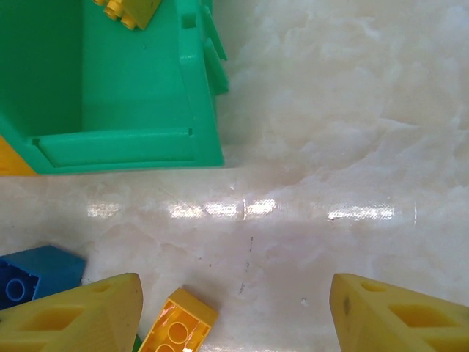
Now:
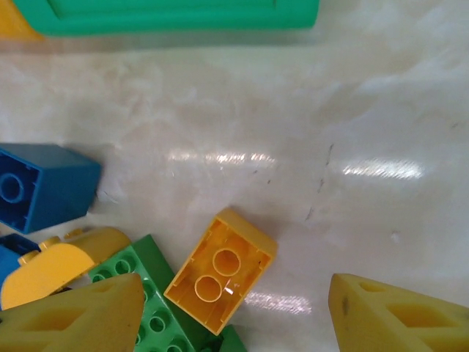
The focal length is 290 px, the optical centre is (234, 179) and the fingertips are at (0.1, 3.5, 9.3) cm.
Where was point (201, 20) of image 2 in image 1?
[150, 166]
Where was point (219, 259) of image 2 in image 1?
[172, 331]
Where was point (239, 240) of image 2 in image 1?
[186, 315]
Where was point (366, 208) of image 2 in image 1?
[281, 282]
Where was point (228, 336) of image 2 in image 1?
out of view
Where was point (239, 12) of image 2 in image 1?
[174, 161]
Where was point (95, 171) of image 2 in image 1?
[80, 265]
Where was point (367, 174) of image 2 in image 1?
[279, 257]
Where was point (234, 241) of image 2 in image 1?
[183, 316]
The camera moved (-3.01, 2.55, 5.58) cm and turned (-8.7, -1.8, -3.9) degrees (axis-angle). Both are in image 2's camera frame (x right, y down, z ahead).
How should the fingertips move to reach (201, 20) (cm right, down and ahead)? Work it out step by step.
Same point in image 1: (150, 166)
Lens distortion: small
Corrected for the turn = (150, 166) rotated by (8.7, 1.8, 3.9) degrees = (161, 116)
Shift in y = 116 - 20 = 96 px
Pixels from centre = 116 - 179 = -63 px
Depth = (focal length × move down - pixels from centre × move ahead) / shift = (290 × 2.55 - (-63) × 5.58) / 96 = (739.5 - (-351.54)) / 96 = 1091.04 / 96 = 11.4 cm
Right of the camera = (x - centre x) × depth / focal length = (201 - 234) × 11.4 / 290 = -1.3 cm
Down from the camera = (y - centre y) × depth / focal length = (20 - 179) × 11.4 / 290 = -6.3 cm
From the fingertips = (right, down, depth) - fingertips = (-1.3, -6.3, 11.4) - (0.1, 3.5, 9.3) = (-1.4, -9.8, 2.1) cm
If I closed now, would that point be between the fingertips? no
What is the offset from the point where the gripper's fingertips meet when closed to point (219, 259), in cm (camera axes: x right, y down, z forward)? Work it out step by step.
Same point in image 1: (172, 331)
Lens distortion: small
Corrected for the turn = (172, 331) rotated by (8.7, 1.8, 3.9) degrees = (177, 274)
Shift in x = 177 - 219 = -42 px
Pixels from centre = 177 - 234 = -57 px
Depth = (focal length × move right - pixels from centre × move ahead) / shift = (290 × (-3.01) - (-57) × 5.58) / (-42) = (-872.9 - (-318.06)) / (-42) = -554.84 / (-42) = 13.2 cm
Right of the camera = (x - centre x) × depth / focal length = (219 - 234) × 13.2 / 290 = -0.7 cm
Down from the camera = (y - centre y) × depth / focal length = (259 - 179) × 13.2 / 290 = 3.6 cm
From the fingertips = (right, down, depth) - fingertips = (-0.7, 3.6, 13.2) - (0.1, 3.5, 9.3) = (-0.8, 0.1, 3.9) cm
If I closed now, would that point be between the fingertips? no
